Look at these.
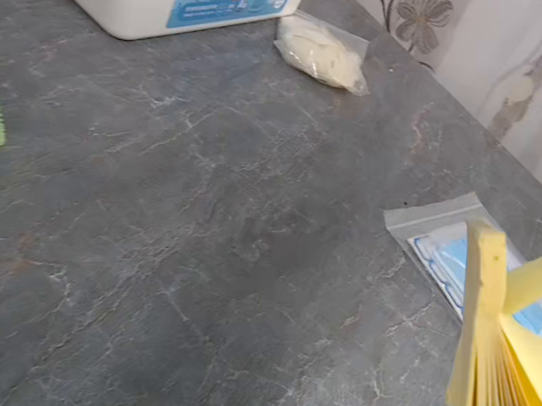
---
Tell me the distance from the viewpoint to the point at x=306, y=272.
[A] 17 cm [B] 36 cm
[B] 36 cm
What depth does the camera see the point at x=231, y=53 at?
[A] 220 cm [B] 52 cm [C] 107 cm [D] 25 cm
[B] 52 cm
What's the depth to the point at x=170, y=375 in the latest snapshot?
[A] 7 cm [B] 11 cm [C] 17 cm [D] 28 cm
[D] 28 cm
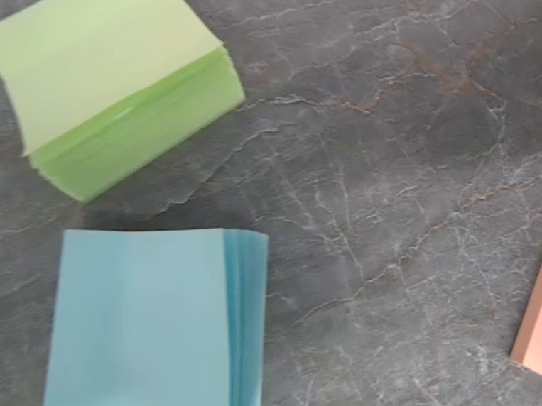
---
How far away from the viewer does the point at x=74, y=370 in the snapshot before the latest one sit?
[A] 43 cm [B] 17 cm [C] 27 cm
[C] 27 cm
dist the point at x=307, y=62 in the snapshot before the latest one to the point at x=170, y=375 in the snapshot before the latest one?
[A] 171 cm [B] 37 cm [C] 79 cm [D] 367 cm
[B] 37 cm
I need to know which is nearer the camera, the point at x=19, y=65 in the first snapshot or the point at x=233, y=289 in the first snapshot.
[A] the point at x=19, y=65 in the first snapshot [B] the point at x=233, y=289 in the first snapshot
[B] the point at x=233, y=289 in the first snapshot
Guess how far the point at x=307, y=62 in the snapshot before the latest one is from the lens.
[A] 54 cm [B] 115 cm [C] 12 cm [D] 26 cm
[A] 54 cm
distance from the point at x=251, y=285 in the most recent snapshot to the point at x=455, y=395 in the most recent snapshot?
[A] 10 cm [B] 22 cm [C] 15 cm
[A] 10 cm
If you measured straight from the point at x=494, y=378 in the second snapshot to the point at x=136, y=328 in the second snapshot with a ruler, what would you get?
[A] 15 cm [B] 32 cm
[A] 15 cm
